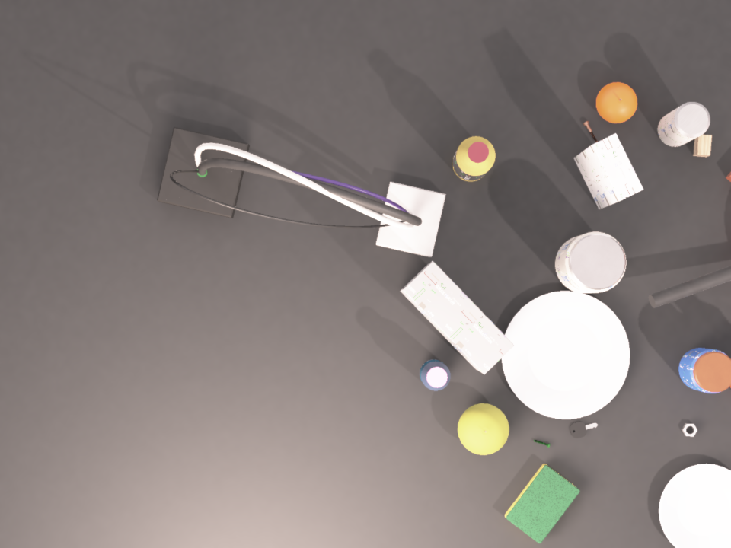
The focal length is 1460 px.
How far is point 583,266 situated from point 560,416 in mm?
264

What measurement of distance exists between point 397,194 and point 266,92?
0.262m

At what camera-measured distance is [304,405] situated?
2.284 metres

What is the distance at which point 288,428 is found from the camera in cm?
228.3

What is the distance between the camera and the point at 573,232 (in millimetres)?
2288

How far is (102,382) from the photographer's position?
2.286 meters

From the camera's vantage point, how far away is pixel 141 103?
2295mm

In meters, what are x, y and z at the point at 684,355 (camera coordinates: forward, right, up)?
(2.272, 0.495, -0.127)

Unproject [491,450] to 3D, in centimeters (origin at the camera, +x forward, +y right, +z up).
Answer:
(222.5, 19.2, -26.9)

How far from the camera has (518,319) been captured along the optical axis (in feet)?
7.444

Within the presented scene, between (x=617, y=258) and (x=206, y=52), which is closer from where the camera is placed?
(x=617, y=258)

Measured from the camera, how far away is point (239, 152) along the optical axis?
2126 mm

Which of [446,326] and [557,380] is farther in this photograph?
[557,380]

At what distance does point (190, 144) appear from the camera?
226.1cm

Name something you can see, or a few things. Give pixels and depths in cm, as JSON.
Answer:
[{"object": "bottle", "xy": [435, 374], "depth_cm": 216.1}, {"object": "sponge", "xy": [541, 503], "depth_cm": 225.3}]

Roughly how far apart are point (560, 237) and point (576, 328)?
0.145 meters

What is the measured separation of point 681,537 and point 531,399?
315 mm

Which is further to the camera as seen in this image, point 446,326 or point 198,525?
point 198,525
